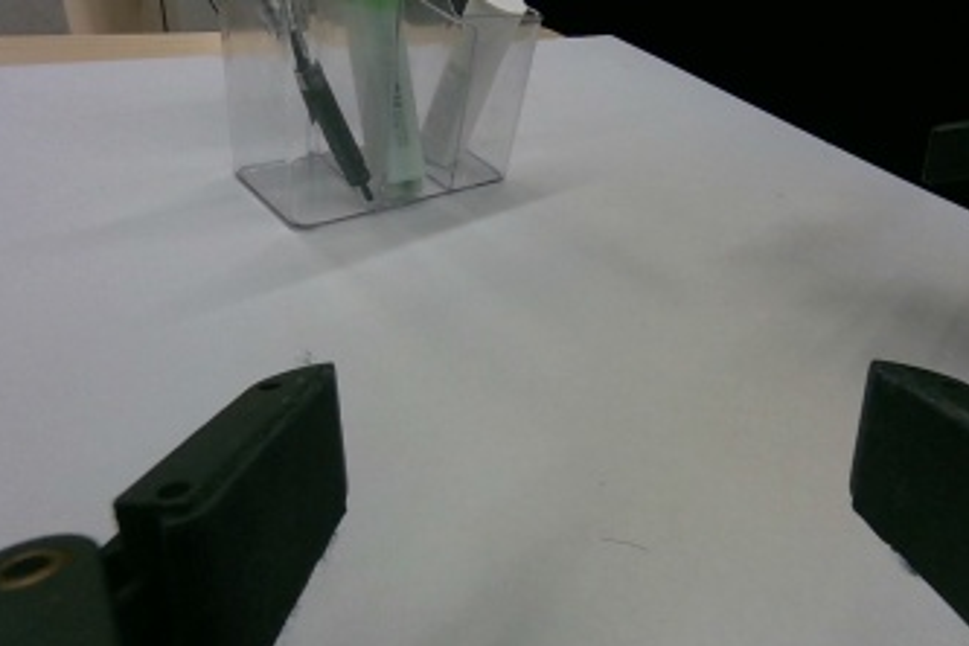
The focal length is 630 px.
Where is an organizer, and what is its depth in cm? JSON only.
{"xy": [376, 85], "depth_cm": 25.1}
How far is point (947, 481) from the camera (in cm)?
7.9
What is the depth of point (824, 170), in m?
0.49
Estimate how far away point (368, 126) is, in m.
0.26
